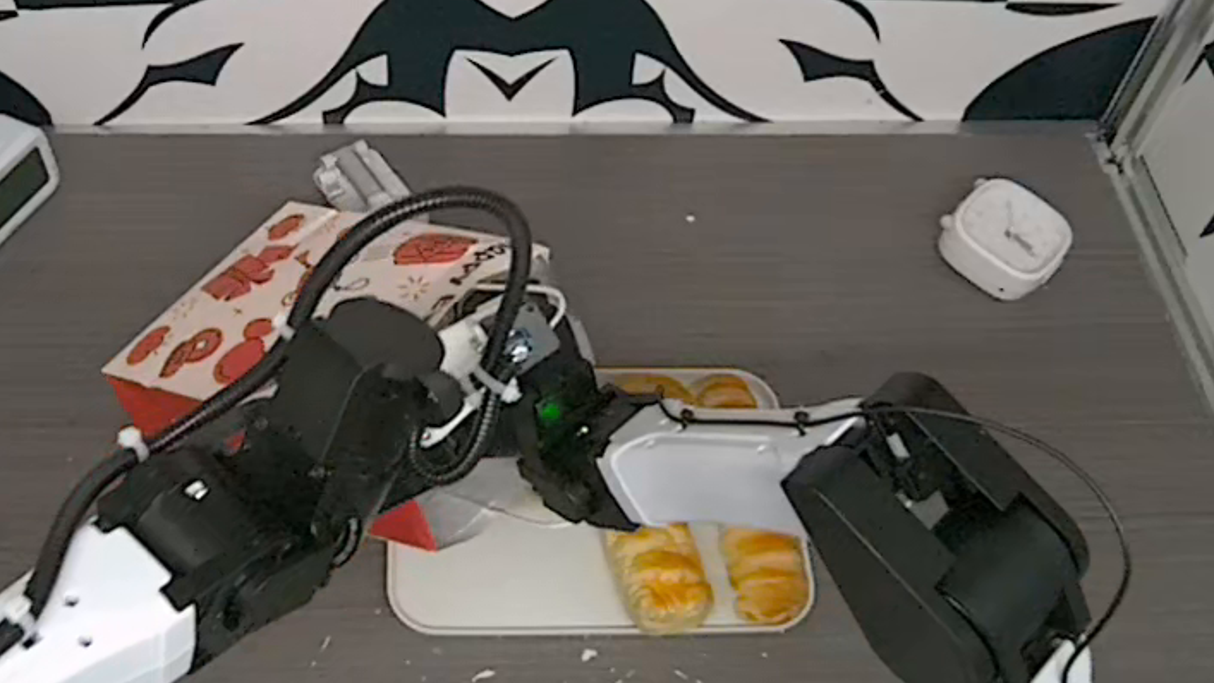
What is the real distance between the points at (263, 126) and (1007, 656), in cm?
87.4
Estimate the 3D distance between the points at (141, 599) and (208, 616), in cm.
3.1
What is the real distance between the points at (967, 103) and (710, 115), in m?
0.25
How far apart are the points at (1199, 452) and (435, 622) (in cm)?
62.7
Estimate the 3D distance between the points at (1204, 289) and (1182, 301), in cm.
3.0
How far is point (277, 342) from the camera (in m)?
0.58
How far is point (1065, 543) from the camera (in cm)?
59.3
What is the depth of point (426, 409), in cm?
59.8
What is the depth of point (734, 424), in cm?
68.5
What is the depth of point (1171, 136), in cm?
123.7
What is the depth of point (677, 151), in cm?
126.4
